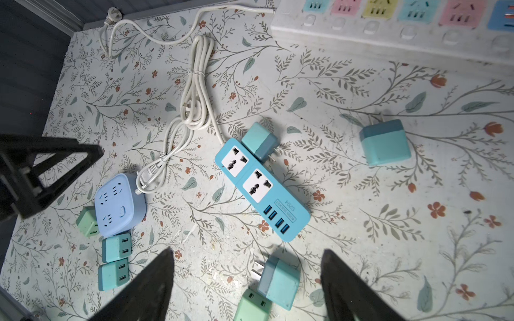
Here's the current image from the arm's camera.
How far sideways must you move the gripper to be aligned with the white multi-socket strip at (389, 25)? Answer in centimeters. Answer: Right by 18.5 cm
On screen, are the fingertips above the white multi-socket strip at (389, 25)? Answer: No
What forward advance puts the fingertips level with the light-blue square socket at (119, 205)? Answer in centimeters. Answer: 20.6 cm
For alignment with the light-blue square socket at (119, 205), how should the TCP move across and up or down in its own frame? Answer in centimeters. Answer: Left by 23.9 cm, down by 14.5 cm
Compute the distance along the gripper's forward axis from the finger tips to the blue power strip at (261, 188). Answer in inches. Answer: 5.7 in
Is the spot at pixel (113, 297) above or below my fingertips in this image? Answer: Below
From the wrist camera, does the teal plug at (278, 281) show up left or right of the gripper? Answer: Right
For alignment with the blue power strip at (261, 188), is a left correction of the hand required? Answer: No
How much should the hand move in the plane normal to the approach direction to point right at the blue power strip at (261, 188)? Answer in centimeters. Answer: Right by 2.3 cm, down by 6.4 cm
